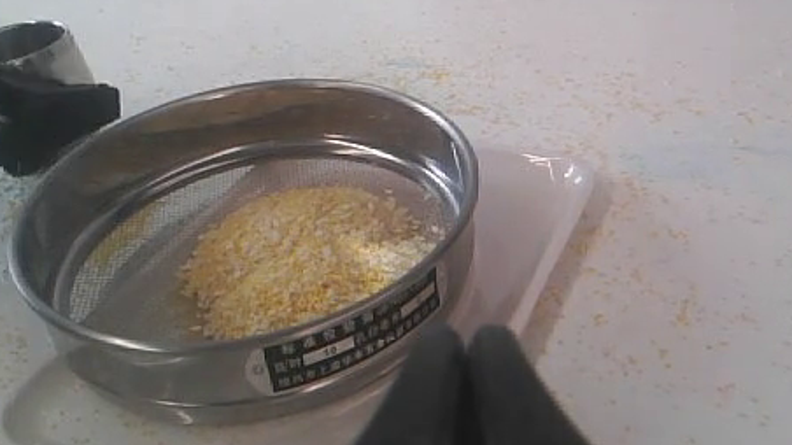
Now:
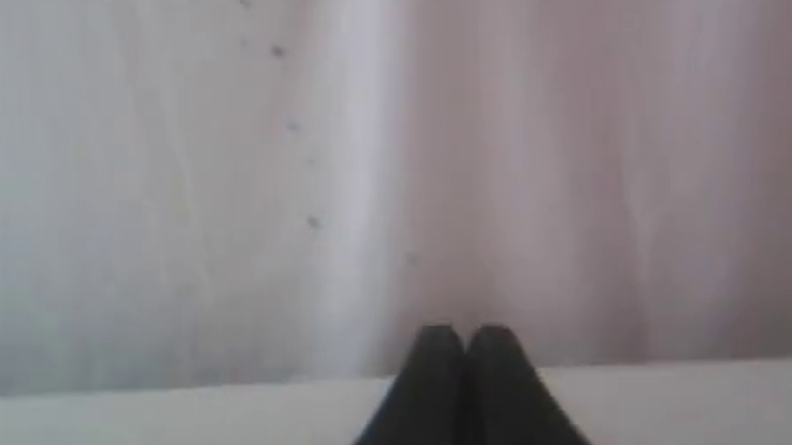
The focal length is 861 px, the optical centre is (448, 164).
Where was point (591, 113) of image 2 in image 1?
out of view
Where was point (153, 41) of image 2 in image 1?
out of view
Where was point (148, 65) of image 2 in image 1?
out of view
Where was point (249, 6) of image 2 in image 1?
out of view
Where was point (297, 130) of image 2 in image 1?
out of view
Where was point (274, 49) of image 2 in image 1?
out of view
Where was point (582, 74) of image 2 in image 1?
out of view
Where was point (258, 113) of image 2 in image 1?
out of view
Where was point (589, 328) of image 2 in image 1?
out of view
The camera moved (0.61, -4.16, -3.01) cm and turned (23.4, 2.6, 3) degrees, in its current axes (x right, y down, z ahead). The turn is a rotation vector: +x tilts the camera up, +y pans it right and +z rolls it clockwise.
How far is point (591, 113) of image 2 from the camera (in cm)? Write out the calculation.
In image 1: out of view, so can't triangulate
Estimated depth ≈ 77.3 cm
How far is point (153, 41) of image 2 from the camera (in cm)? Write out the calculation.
In image 1: out of view, so can't triangulate
Estimated depth ≈ 85.1 cm
